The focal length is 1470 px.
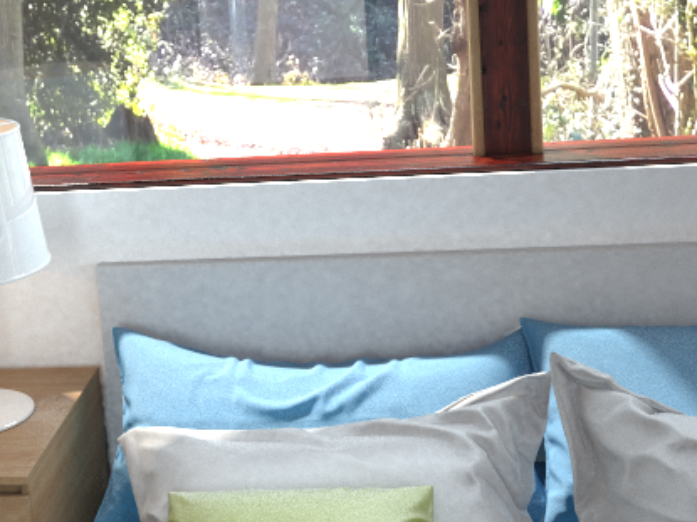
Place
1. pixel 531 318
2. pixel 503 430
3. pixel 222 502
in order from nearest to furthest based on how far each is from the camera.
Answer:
pixel 222 502 → pixel 503 430 → pixel 531 318

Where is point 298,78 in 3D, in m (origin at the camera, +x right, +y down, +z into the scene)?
(-0.11, -0.40, 3.20)

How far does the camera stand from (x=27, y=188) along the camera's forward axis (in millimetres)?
2819

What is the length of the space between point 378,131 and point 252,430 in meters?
0.78

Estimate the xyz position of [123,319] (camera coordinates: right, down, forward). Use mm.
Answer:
(-490, 128, 3177)

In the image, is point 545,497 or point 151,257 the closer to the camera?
point 545,497

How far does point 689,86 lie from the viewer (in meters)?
3.16

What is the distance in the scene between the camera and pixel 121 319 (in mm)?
3176

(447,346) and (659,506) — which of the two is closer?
(659,506)

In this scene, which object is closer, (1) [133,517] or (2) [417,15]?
(1) [133,517]

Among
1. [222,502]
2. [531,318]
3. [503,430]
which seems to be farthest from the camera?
[531,318]

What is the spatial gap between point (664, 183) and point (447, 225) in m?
0.44

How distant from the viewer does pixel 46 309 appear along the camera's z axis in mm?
3220

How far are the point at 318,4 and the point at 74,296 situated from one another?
83 cm

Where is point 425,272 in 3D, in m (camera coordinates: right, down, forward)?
(0.16, 0.02, 3.11)

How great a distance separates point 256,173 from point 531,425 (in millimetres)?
808

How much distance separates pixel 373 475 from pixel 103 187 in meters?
0.94

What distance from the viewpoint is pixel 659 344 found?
2971 mm

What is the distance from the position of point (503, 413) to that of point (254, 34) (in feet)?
3.29

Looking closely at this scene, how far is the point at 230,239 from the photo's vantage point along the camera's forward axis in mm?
3155

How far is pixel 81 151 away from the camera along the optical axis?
3266mm

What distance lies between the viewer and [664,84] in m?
3.16

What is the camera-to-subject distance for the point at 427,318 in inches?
124
